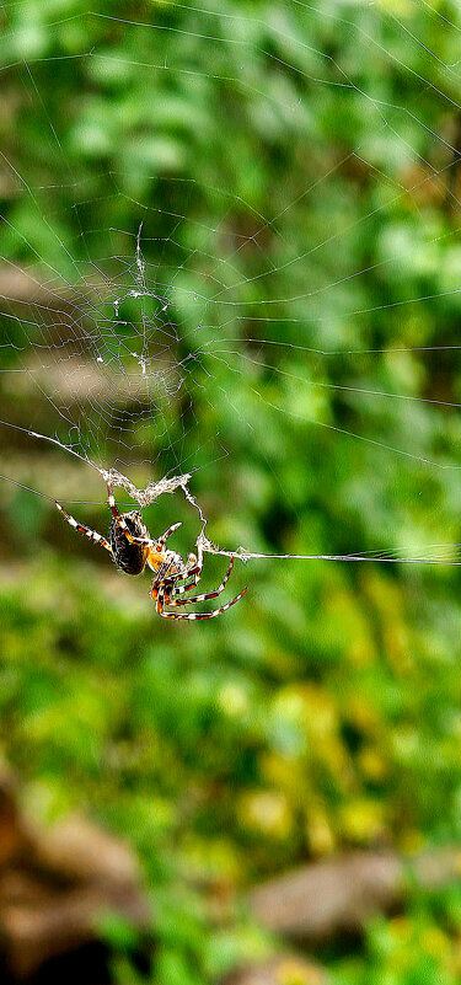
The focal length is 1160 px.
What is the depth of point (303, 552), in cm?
26.6
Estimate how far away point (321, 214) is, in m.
0.26
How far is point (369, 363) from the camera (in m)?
0.28
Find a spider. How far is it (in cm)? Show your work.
Pixel: (156, 557)
Edges: (55, 503), (223, 611)
Span in the image = sqrt((223 - 55)^2 + (611 - 503)^2) = 200 px
Physical span ≈ 3.9 cm
Depth = focal length * physical span / span in the image = 1160 * 3.9 / 200 = 22.6 cm
